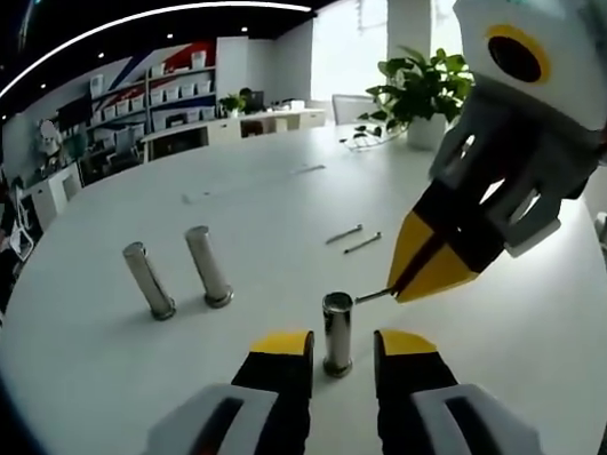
[request] Range to point (286, 117)? Answer in a sentence.
[reply] It's about 3187mm away.
[request] Which object, the short upright metal pin near (336, 335) or point (393, 73), has more distance to the camera? Tell me briefly.
[reply] Probably point (393, 73).
[request] How far is point (429, 226) from where the picture was taken? Tell me briefly.
[reply] 112mm, roughly.
[request] how far away is point (306, 126) from the camera in this shot
Answer in a sentence.
[reply] The depth is 3107mm.
[request] Tell me if point (294, 41) is beyond 2000mm from the camera.
[reply] yes
